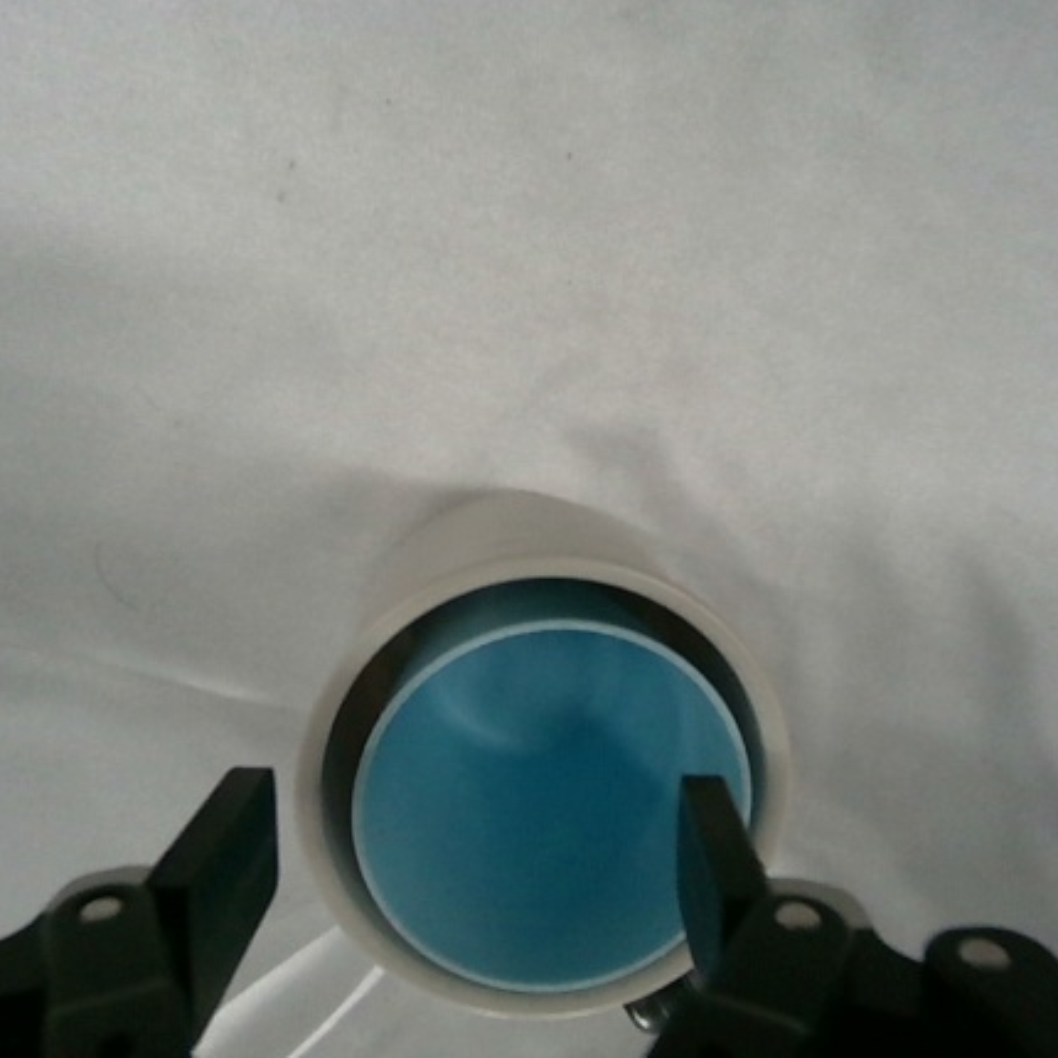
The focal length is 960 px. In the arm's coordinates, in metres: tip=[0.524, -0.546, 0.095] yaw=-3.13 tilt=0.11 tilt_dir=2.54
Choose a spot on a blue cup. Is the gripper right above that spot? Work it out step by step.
Blue cup: pixel (542, 727)
Spot straight below the gripper: (468, 674)
Gap right in the image ≈ 0.018 m
Gap up in the image ≈ -0.014 m
Image right, in the arm's axes = (cos(yaw), sin(yaw)) = (cos(-3.13), sin(-3.13)) = (-1.000, -0.012)
Image up, in the arm's axes = (-sin(yaw), cos(yaw)) = (0.012, -1.000)
Move = gap right × image right + gap up × image up = 0.018 × (-1.000, -0.012) + (-0.014) × (0.012, -1.000) = (-0.018, 0.014) m
Goal = tip + move = (0.524, -0.546) + (-0.018, 0.014) = (0.506, -0.532) m
Length of the move = √((-0.018)² + 0.014²) = 0.023 m
Lined up (within 0.02 m)? 0.023 ≥ 0.02, so no
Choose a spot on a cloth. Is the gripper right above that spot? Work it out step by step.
Cloth: pixel (832, 232)
Spot straight below the gripper: (468, 674)
Gap right in the image ≈ 0.098 m
Gap up in the image ≈ 0.111 m
Image right, in the arm's axes = (cos(yaw), sin(yaw)) = (cos(-3.13), sin(-3.13)) = (-1.000, -0.012)
Image up, in the arm's axes = (-sin(yaw), cos(yaw)) = (0.012, -1.000)
Move = gap right × image right + gap up × image up = 0.098 × (-1.000, -0.012) + 0.111 × (0.012, -1.000) = (-0.097, -0.112) m
Goal = tip + move = (0.524, -0.546) + (-0.097, -0.112) = (0.427, -0.658) m
Length of the move = √((-0.097)² + (-0.112)²) = 0.148 m
Lined up (within 0.02 m)? 0.148 ≥ 0.02, so no
